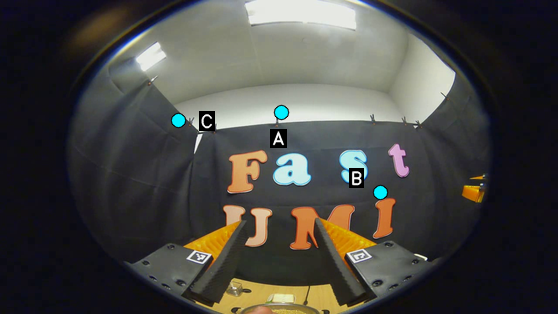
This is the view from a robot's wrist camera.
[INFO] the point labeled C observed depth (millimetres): 700
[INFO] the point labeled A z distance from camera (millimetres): 1713
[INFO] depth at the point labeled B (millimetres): 540
